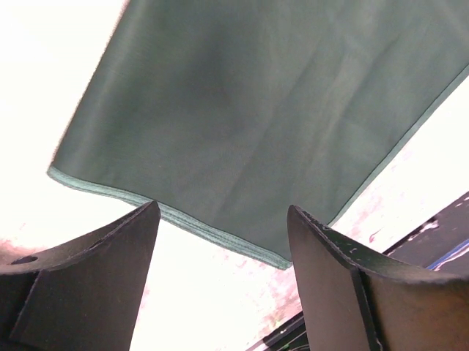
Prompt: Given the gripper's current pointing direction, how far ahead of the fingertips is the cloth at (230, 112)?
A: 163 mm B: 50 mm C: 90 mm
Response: C

